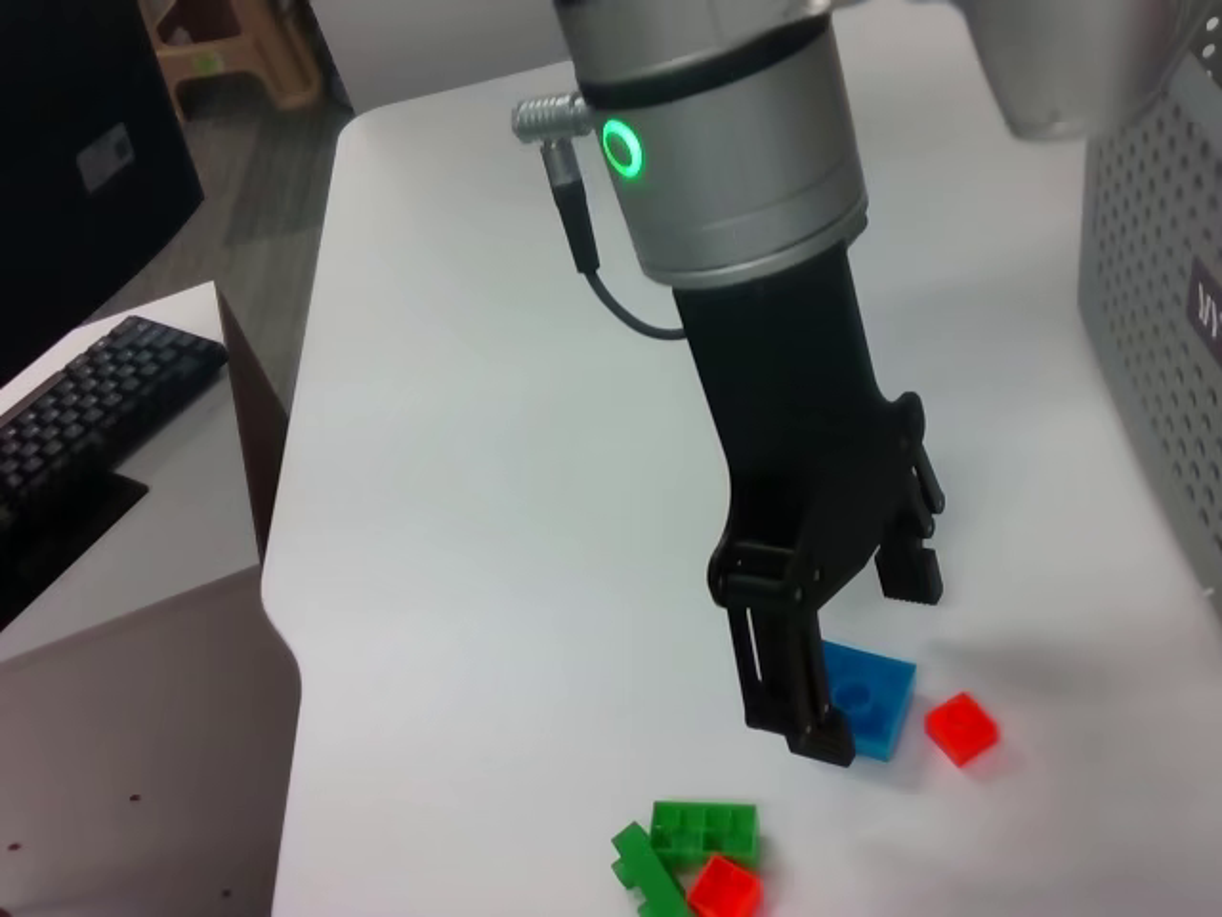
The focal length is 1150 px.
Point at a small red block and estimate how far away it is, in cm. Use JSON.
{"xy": [959, 726], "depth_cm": 35.3}
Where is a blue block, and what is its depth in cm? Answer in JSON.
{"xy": [873, 703], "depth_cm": 36.3}
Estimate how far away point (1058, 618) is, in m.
0.379
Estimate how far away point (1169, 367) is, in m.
0.357
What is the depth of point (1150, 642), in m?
0.366
